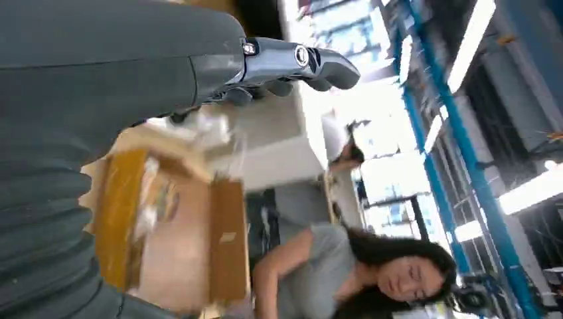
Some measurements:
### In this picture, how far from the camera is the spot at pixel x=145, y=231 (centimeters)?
Around 35.7 centimeters

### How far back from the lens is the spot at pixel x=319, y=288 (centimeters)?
Around 78.9 centimeters

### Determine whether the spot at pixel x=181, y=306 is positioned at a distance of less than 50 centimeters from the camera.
Yes

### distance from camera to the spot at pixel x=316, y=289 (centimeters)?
Around 78.8 centimeters

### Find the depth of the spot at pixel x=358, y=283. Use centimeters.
Around 81.2 centimeters

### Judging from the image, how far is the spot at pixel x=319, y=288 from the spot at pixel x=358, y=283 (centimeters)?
Around 11.7 centimeters

